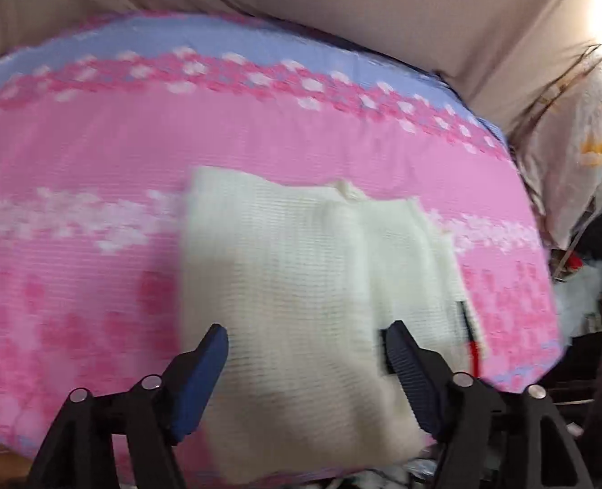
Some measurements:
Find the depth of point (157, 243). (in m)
I'd estimate 0.233 meters.
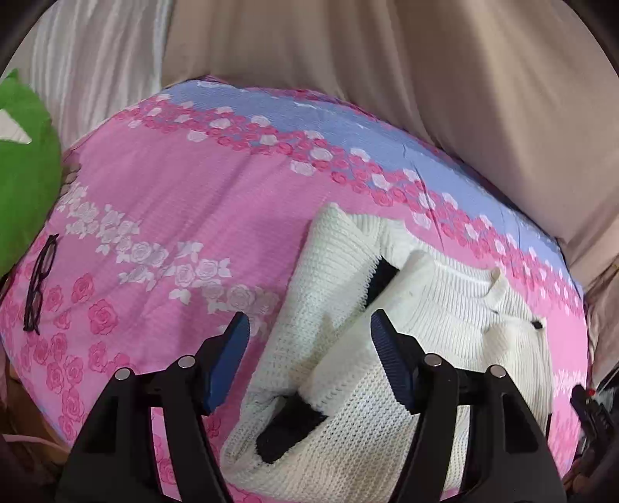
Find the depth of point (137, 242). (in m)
I'd estimate 0.208 meters.
